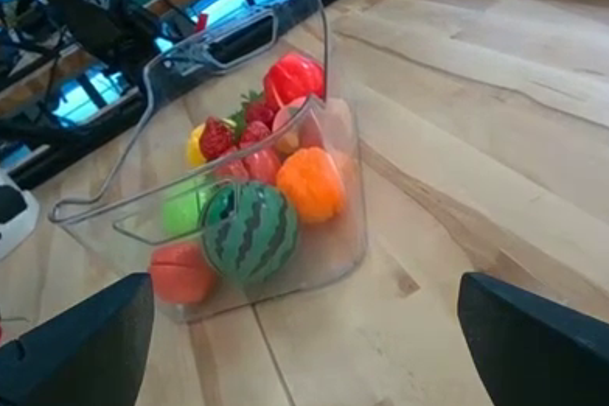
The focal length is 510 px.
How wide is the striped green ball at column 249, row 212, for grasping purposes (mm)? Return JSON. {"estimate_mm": 54}
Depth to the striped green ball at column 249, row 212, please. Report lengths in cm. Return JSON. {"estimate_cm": 28.6}
